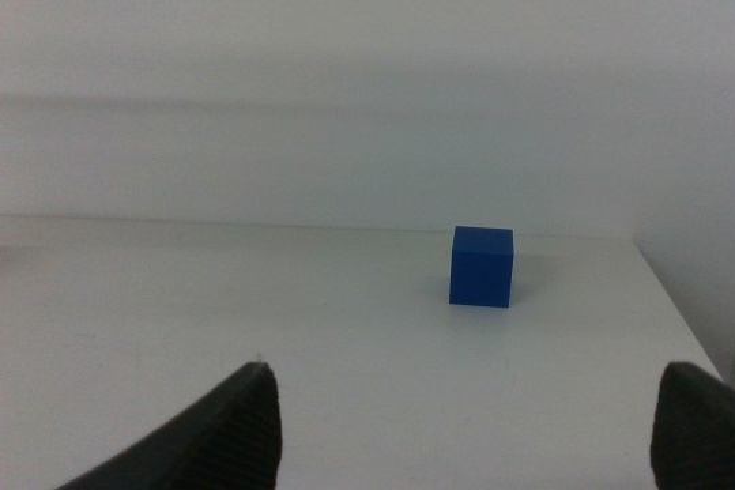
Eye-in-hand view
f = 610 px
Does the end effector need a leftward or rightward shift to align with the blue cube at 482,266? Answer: right
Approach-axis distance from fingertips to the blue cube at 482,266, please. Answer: roughly 36.3 centimeters
